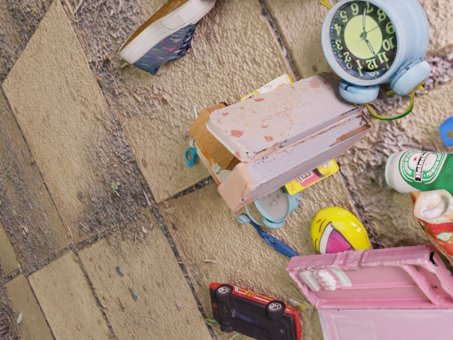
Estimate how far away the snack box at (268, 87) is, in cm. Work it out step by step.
Opposite edges: (263, 85), (315, 183)
Physical span ≈ 15.4 cm
Apparent span = √((315 - 263)² + (183 - 85)²) = 111 px
Focal length ≈ 530 px
Distance = focal length × physical span / apparent span = 530 × 15.4 / 111 = 73.5 cm
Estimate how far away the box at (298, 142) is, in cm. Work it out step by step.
Opposite edges: (218, 187), (363, 109)
Physical span ≈ 19.4 cm
Apparent span = √((363 - 218)² + (187 - 109)²) = 165 px
Distance = focal length × physical span / apparent span = 530 × 19.4 / 165 = 62.3 cm
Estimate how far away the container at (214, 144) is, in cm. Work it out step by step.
Opposite edges: (215, 104), (230, 170)
Physical span ≈ 10.4 cm
Apparent span = √((230 - 215)² + (170 - 104)²) = 68 px
Distance = focal length × physical span / apparent span = 530 × 10.4 / 68 = 81.1 cm
